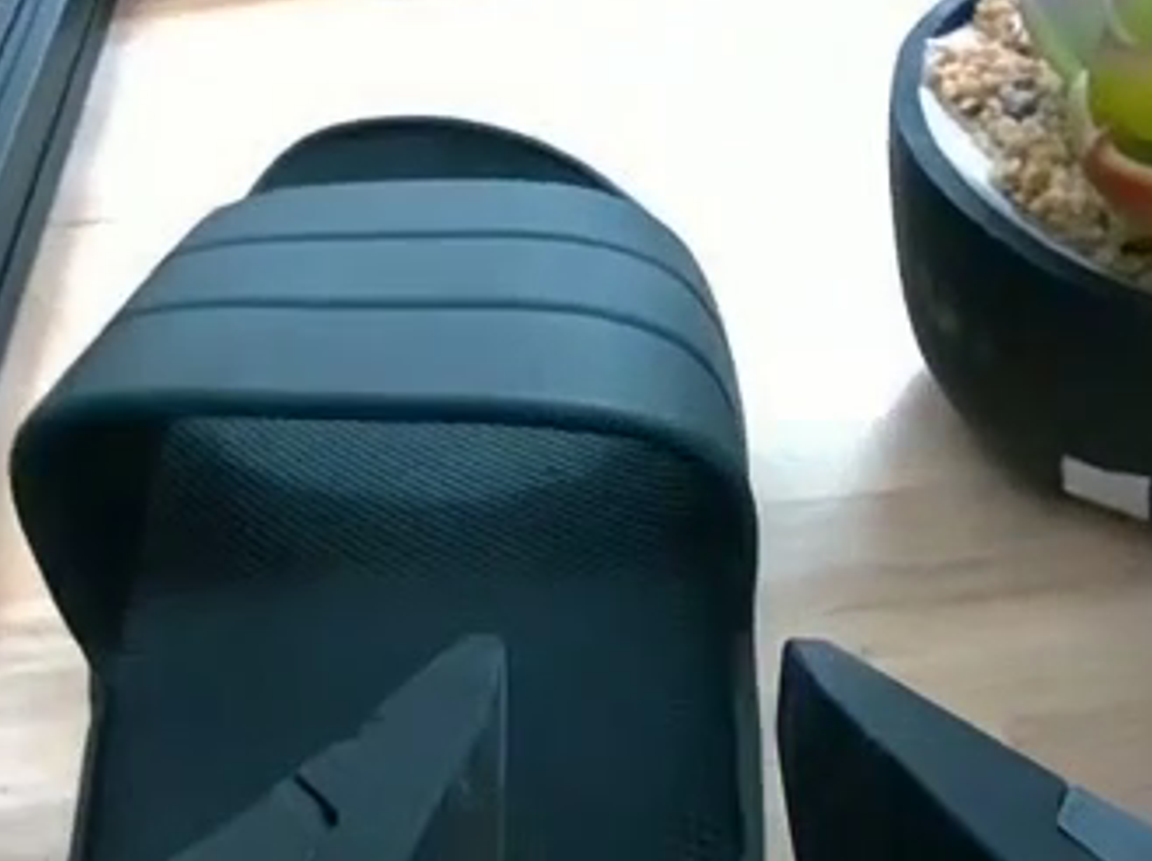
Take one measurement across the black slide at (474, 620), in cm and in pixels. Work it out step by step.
True size ~ 9.3 cm
Edge pixels: (66, 626), (753, 616)
Size in pixels = sqrt((753 - 66)**2 + (626 - 616)**2) = 687 px
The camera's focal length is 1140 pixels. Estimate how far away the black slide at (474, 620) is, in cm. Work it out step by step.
Distance from the camera = focal length * true size / size in pixels = 1140 * 9.3 / 687 = 15.4 cm
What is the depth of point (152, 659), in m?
0.157
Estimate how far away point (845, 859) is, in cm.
8.6
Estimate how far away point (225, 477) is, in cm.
17.3
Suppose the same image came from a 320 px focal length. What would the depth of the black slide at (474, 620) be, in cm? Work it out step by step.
Distance from the camera = focal length * true size / size in pixels = 320 * 9.3 / 687 = 4.3 cm
